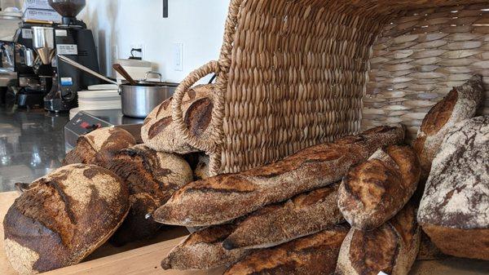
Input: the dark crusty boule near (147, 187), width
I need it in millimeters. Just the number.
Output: 197
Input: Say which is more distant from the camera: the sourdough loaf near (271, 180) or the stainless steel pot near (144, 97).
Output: stainless steel pot
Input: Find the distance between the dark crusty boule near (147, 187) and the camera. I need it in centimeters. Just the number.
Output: 110.7
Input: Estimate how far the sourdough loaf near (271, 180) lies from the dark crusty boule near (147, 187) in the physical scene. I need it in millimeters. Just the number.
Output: 330
